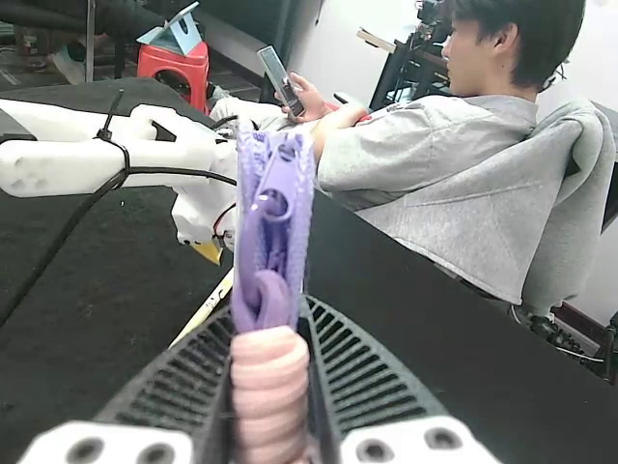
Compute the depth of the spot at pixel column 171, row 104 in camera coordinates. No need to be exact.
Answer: 0.74 m
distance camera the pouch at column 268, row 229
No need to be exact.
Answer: 0.11 m
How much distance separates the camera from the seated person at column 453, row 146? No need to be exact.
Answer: 0.66 m
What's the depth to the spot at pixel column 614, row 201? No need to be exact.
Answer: 1.31 m
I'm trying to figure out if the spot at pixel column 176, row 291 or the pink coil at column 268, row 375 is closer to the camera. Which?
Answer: The pink coil at column 268, row 375
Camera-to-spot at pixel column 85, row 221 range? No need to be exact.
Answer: 0.48 m
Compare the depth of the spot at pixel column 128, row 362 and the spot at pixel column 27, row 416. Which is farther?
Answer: The spot at pixel column 128, row 362
